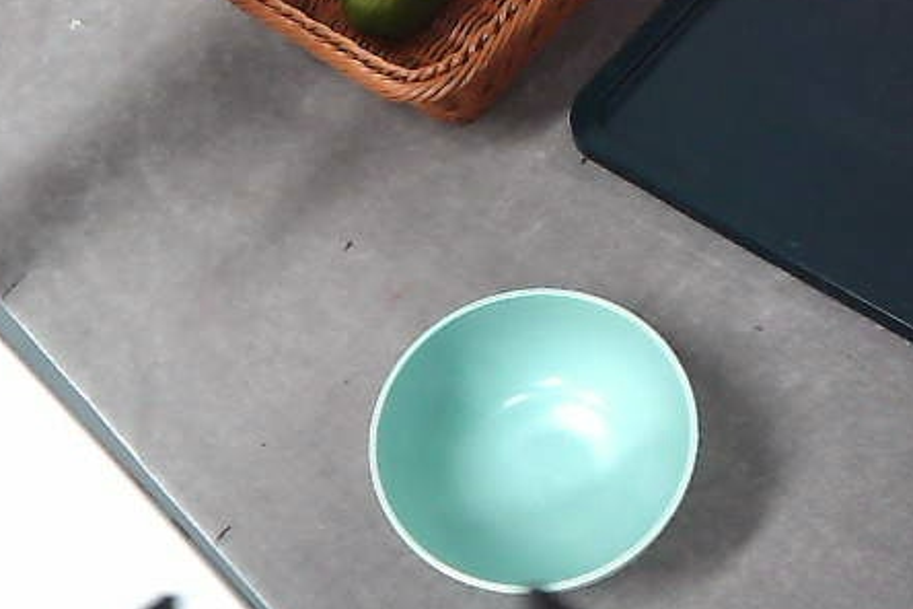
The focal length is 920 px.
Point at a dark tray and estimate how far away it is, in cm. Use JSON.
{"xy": [798, 99], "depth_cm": 41.5}
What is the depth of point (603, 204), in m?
0.432
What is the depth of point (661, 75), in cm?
44.6
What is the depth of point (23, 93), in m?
0.621
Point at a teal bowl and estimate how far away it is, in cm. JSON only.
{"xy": [533, 443], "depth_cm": 39.1}
